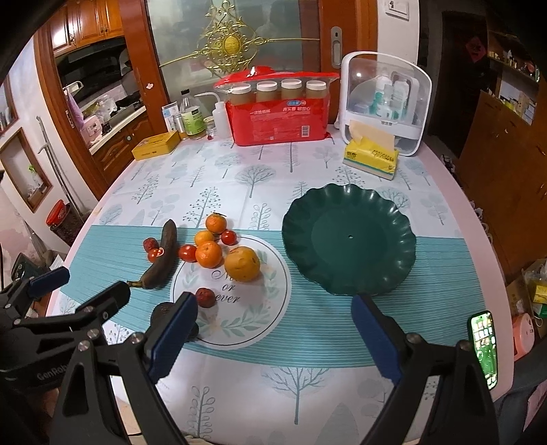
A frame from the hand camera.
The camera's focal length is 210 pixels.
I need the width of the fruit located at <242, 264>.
0.054 metres
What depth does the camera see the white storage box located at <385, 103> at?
0.423 metres
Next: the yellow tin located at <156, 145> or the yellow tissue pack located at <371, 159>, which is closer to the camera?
The yellow tissue pack
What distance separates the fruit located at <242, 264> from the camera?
0.288 metres
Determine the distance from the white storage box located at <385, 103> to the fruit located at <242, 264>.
0.544 metres
